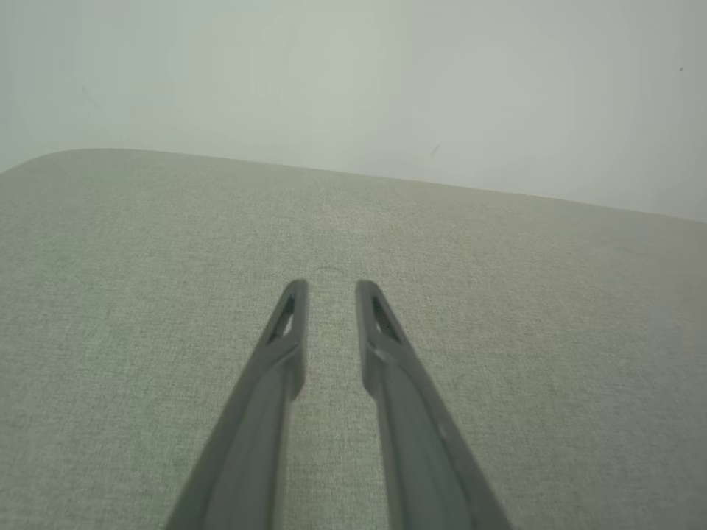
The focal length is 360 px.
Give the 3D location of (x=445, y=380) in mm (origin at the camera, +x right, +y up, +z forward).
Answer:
(54, -69, 214)

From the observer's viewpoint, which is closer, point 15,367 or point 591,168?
point 15,367

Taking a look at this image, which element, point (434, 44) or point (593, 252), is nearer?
point (593, 252)

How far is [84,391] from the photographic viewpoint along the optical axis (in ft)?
0.539

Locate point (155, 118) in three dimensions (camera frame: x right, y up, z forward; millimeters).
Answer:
(-330, 246, 564)

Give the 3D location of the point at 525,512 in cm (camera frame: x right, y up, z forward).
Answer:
(8.3, -11.9, 16.9)

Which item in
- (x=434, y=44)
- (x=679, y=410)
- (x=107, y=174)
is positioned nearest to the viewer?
(x=679, y=410)

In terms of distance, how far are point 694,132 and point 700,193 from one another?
15.2 cm

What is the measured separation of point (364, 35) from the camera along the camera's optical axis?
549 millimetres

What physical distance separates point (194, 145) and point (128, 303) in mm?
470

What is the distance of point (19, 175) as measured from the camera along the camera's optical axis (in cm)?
33.8

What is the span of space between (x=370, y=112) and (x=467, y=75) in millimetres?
164

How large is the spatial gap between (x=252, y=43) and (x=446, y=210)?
397 millimetres

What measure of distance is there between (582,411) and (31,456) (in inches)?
11.66

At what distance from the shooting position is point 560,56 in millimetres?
602

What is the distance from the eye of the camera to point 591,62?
2.009 ft

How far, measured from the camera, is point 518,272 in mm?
316

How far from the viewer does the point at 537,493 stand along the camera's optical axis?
177 mm

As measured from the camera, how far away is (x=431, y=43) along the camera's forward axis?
0.567 meters

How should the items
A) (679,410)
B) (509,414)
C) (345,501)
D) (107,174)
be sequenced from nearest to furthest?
(345,501) < (509,414) < (679,410) < (107,174)

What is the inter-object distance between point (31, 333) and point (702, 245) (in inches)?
26.37

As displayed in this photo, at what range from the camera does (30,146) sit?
0.554 m

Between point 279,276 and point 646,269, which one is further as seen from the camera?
point 646,269
